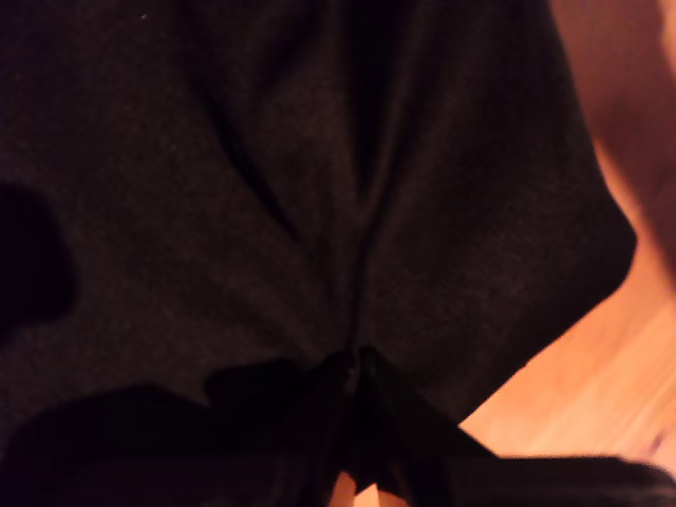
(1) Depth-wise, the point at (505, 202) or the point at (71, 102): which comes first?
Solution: The point at (71, 102)
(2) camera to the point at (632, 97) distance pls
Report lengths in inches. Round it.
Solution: Roughly 7 inches
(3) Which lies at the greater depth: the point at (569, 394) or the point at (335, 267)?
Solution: The point at (569, 394)
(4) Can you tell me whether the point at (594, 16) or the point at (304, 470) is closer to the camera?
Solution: The point at (304, 470)
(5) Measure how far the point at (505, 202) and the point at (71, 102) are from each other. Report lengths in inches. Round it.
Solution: Roughly 5 inches
